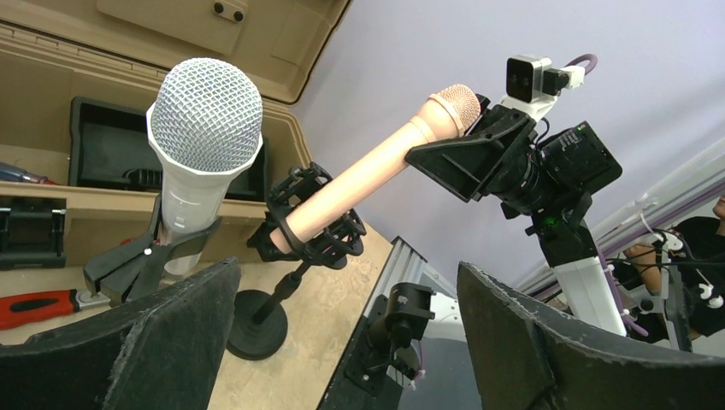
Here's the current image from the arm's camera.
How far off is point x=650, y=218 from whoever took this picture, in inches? About 24.0 in
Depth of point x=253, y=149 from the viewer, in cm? About 16.9 cm
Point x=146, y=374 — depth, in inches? About 3.3 in
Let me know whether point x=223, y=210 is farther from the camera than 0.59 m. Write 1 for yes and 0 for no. 0
